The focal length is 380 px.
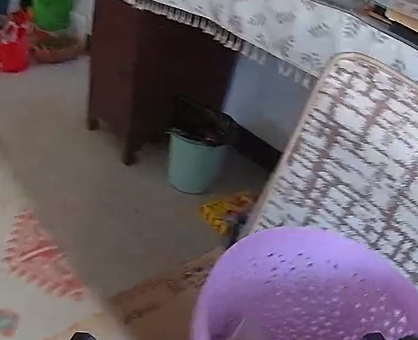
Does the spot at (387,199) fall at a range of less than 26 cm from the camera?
No.
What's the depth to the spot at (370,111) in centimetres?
48
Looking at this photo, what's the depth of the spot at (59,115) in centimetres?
189
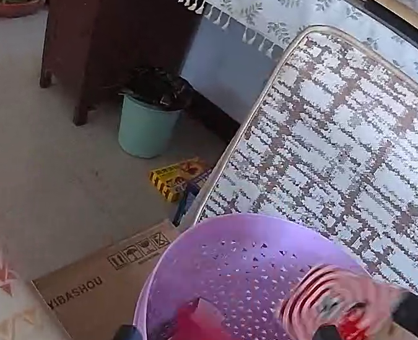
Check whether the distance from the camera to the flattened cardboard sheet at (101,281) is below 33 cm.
No.
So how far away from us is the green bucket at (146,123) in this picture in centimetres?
137
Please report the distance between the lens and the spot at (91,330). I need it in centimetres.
42
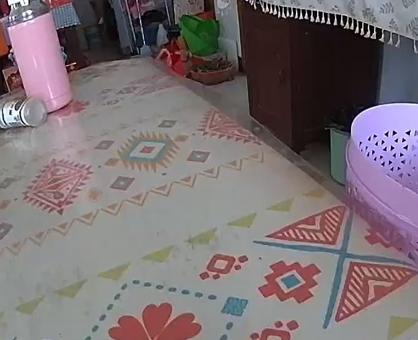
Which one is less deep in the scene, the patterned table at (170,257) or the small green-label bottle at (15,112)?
patterned table
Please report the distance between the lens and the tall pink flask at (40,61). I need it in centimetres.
48
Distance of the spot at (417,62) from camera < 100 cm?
No.
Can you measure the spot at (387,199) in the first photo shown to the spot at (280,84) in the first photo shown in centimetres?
118
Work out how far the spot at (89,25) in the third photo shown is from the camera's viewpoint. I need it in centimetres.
438
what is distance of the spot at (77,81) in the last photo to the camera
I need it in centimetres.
65
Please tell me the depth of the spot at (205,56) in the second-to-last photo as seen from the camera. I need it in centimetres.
167
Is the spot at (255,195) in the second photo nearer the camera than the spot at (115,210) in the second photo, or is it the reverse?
spot at (255,195) in the second photo
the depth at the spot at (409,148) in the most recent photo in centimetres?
37
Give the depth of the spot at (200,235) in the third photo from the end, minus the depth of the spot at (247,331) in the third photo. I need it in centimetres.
120
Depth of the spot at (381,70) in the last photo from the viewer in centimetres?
168
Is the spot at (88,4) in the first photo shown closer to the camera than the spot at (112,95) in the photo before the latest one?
No.
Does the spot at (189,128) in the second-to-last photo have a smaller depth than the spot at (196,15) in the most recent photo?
Yes.
